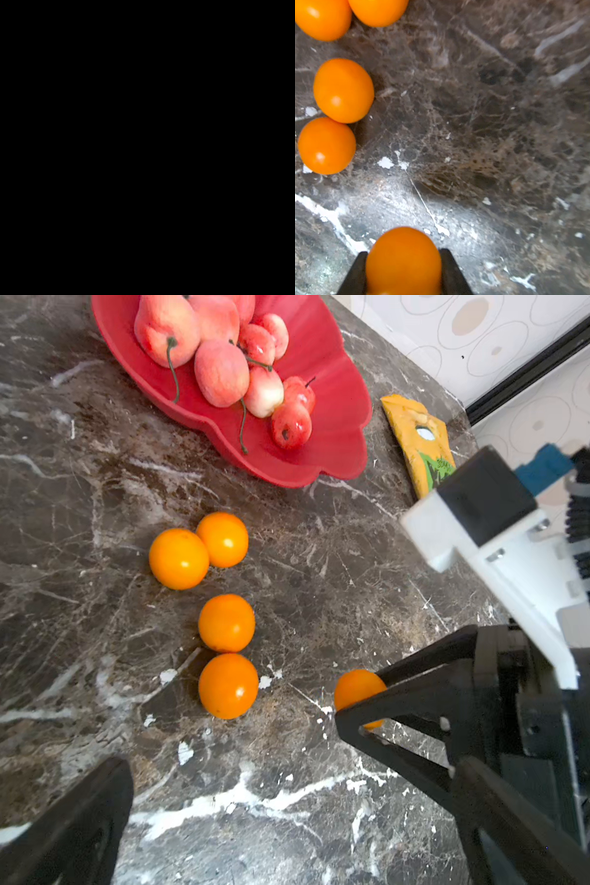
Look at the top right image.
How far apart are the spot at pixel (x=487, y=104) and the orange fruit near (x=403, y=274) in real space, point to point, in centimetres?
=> 9.1
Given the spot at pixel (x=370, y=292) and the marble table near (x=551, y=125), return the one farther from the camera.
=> marble table near (x=551, y=125)
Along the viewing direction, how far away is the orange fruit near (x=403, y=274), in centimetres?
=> 7.0
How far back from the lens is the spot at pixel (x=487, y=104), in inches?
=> 4.7
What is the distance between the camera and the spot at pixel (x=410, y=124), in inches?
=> 4.9
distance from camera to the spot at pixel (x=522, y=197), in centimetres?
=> 12.8
